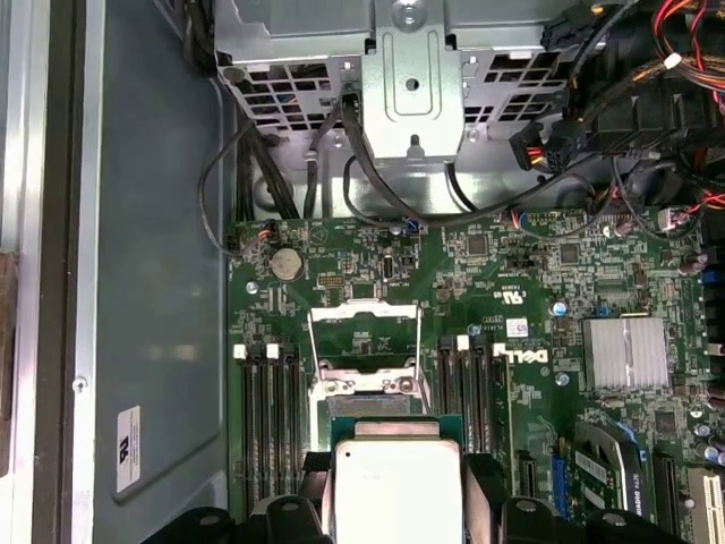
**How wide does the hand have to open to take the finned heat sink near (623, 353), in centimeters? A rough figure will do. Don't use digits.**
five centimetres

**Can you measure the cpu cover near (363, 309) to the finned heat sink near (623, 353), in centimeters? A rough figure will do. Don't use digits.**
sixteen centimetres

